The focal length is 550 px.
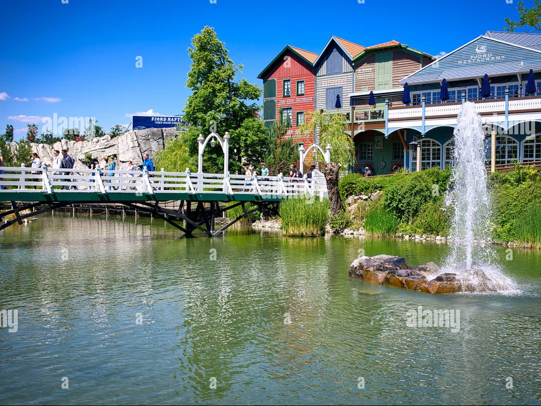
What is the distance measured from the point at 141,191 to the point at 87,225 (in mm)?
12154

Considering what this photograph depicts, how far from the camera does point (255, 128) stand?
1488 inches

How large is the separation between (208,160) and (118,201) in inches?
588

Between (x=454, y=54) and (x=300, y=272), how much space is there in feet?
91.9

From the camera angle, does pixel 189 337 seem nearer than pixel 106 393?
No

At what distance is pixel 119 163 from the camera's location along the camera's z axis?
2144 inches

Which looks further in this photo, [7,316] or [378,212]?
[378,212]

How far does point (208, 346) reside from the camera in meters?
9.06

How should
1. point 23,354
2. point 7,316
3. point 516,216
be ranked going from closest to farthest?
point 23,354 → point 7,316 → point 516,216

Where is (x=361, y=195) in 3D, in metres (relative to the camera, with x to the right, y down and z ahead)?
(5.03, -0.42, 30.29)

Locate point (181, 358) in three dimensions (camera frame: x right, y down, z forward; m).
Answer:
(-1.36, 2.39, 8.49)

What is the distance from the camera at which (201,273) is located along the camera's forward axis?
15939 mm

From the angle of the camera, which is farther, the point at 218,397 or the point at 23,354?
the point at 23,354

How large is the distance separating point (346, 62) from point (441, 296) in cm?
3563

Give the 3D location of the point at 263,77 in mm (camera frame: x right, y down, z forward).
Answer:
(-642, -11406, 50567)

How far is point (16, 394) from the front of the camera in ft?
23.4

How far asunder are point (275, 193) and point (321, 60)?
2134 centimetres

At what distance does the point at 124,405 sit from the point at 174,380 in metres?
0.94

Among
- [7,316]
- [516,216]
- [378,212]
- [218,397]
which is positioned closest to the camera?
[218,397]

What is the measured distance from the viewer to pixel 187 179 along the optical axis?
25.5 m

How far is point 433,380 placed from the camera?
7.39 meters

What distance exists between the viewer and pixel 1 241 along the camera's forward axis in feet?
80.5

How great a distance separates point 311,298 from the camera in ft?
41.1
